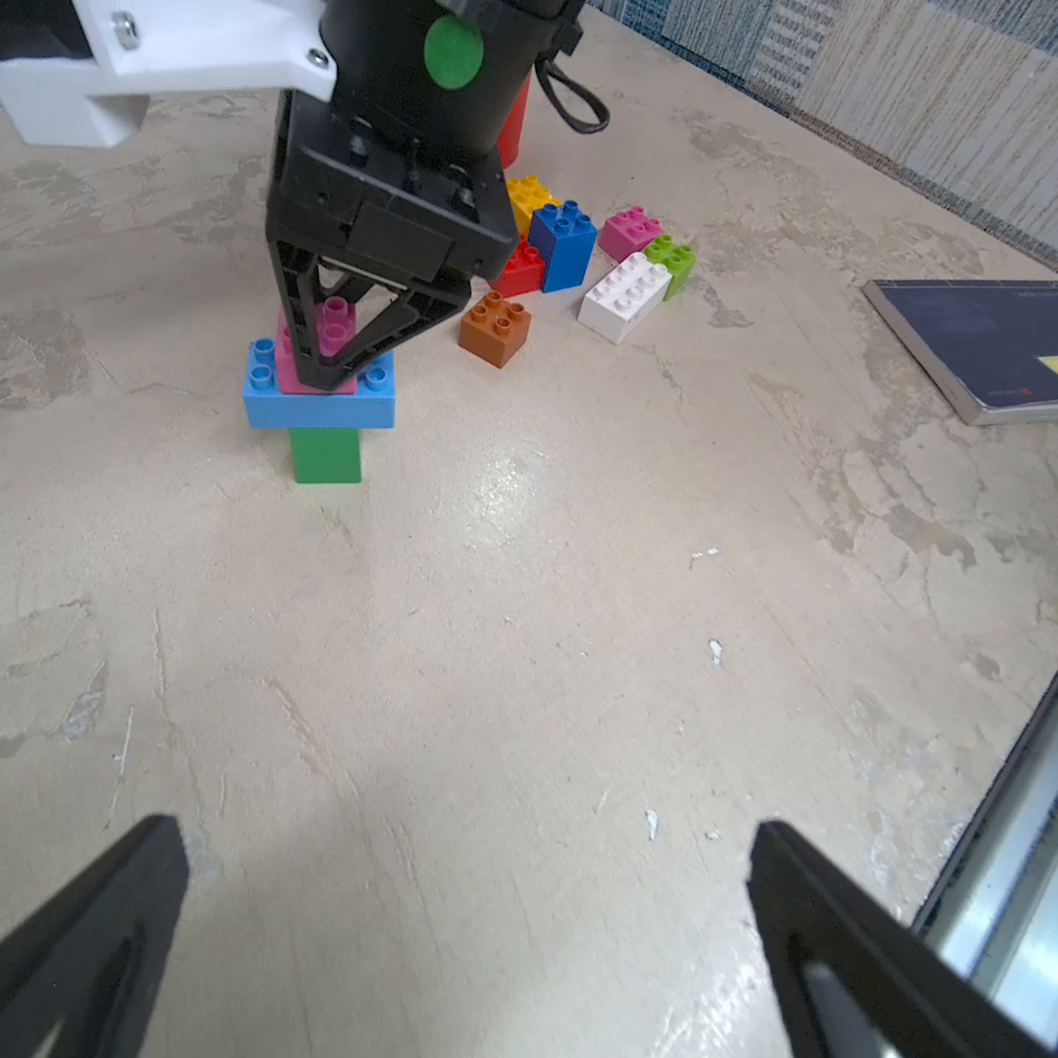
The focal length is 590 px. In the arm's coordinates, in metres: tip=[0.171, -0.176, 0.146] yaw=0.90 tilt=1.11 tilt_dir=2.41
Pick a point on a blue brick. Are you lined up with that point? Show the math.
Blue brick: pixel (319, 409)
Spot straight below the gripper: (436, 918)
Error right in the picture ≈ -0.058 m
Error up in the picture ≈ 0.167 m
Picture right, in the arm's axes = (cos(yaw), sin(yaw)) = (cos(0.90), sin(0.90)) = (0.622, 0.783)
Picture up, in the arm's axes = (-sin(yaw), cos(yaw)) = (-0.783, 0.622)
Move = error right × picture right + error up × picture up = -0.058 × (0.622, 0.783) + 0.167 × (-0.783, 0.622) = (-0.167, 0.058) m
New position = tip + move = (0.171, -0.176) + (-0.167, 0.058) = (0.004, -0.118) m
Distance to move = √((-0.167)² + 0.058²) = 0.177 m
Lined up (within 0.02 m)? 0.177 ≥ 0.02, so no
